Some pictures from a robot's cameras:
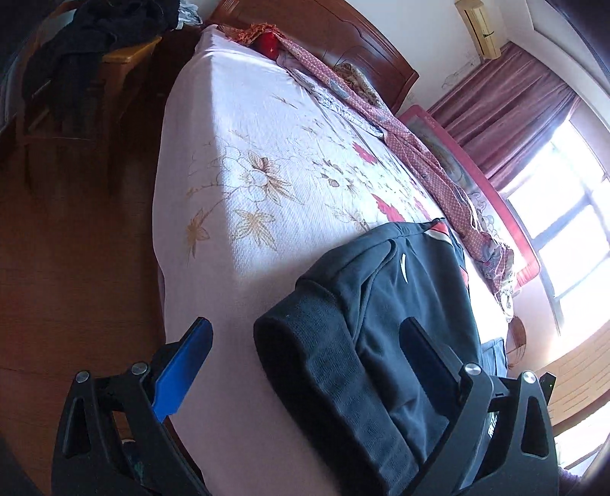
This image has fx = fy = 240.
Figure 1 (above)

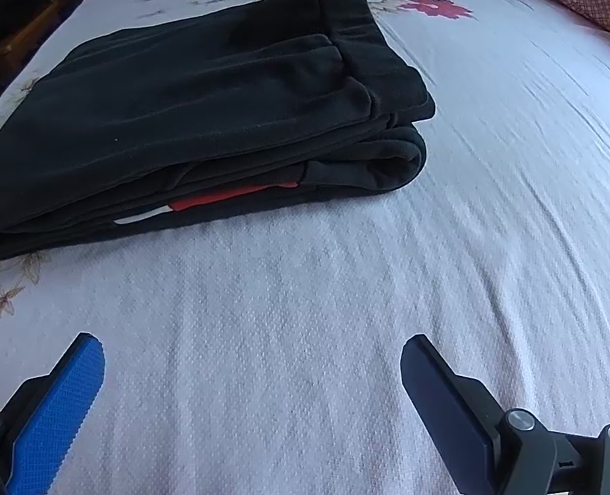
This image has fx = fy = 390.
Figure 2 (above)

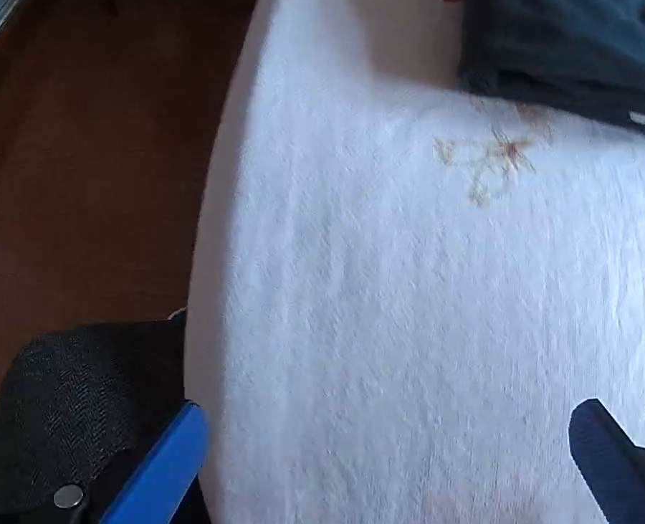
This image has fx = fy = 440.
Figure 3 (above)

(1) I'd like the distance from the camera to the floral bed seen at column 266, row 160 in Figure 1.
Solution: Close to 23.1 cm.
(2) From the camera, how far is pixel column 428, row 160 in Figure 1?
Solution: Somewhere near 97.9 cm.
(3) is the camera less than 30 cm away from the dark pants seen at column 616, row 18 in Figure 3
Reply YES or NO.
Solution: YES
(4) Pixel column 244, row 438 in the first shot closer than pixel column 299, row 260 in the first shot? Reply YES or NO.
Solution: YES
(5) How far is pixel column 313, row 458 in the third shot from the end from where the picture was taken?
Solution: Approximately 9.5 cm.
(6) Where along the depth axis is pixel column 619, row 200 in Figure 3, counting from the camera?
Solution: About 16.5 cm from the camera.
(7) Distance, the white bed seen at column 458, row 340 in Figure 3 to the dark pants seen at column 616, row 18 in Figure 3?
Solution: Around 17.7 cm.
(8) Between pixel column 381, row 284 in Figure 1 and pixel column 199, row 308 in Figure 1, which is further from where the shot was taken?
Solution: The farther one is pixel column 381, row 284 in Figure 1.
